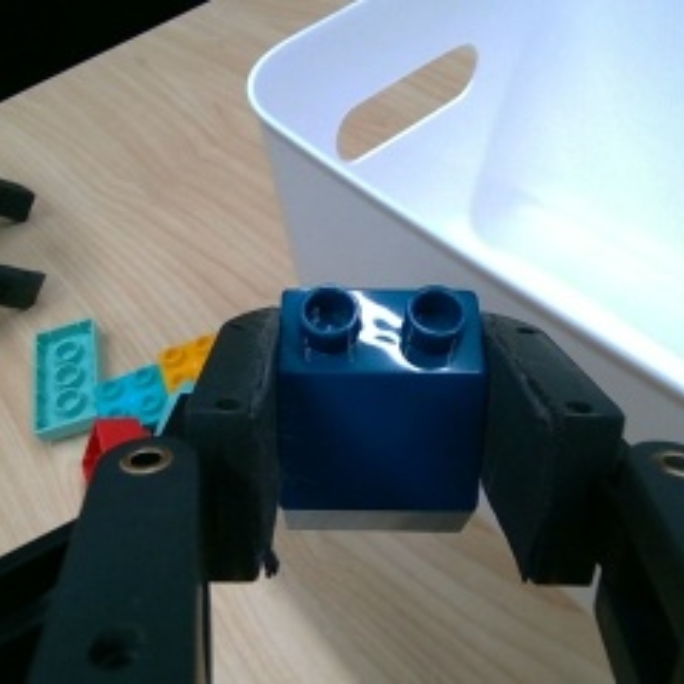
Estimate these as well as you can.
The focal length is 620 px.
To grasp the blue brick at pixel 64,351, the gripper must open about 33 millimetres.
The straight-line distance between the blue brick at pixel 64,351 and the dark blue block at pixel 380,349 is 269 millimetres.
Looking at the dark blue block at pixel 380,349 and the blue brick at pixel 64,351, the one further back is the blue brick.
